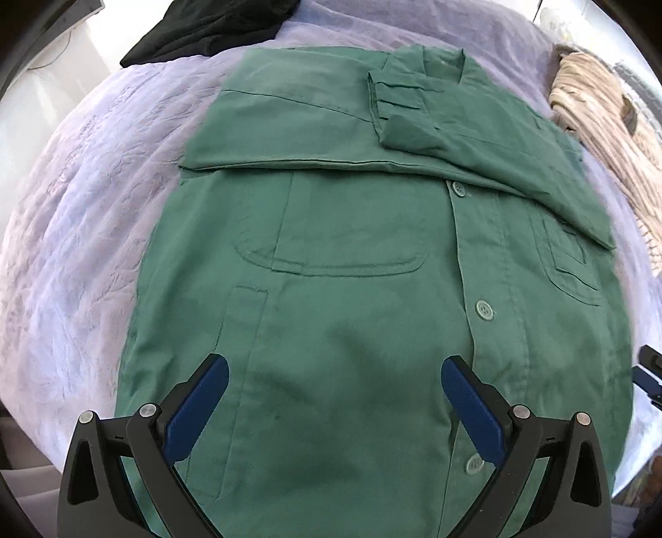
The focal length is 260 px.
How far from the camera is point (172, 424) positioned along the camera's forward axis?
5.9cm

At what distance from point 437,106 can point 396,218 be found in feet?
0.564

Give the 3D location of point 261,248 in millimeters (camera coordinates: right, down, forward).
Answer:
(-43, -21, 158)

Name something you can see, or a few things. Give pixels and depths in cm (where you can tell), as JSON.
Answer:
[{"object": "lavender bedspread", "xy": [74, 231]}, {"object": "cream striped cloth", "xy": [599, 137]}, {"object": "cuffs", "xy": [396, 111], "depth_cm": 20.6}, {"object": "green button-up shirt", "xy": [355, 265], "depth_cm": 15.6}, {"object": "black garment", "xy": [206, 29]}]

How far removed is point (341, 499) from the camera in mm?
104

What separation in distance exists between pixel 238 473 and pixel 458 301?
170 millimetres

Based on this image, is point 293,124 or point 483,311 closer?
point 483,311

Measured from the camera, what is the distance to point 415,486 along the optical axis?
0.107 metres

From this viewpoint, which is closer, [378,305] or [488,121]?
[378,305]

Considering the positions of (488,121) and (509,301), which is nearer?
(509,301)

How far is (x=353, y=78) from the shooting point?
223 millimetres

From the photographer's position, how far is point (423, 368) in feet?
0.436

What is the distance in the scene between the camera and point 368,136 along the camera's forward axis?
0.196 meters

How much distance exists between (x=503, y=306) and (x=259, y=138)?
0.757ft

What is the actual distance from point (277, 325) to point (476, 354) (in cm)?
12.1

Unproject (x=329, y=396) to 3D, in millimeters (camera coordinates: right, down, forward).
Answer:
(0, 62, 127)

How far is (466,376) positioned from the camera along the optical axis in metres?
0.085

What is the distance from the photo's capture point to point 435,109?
212 mm
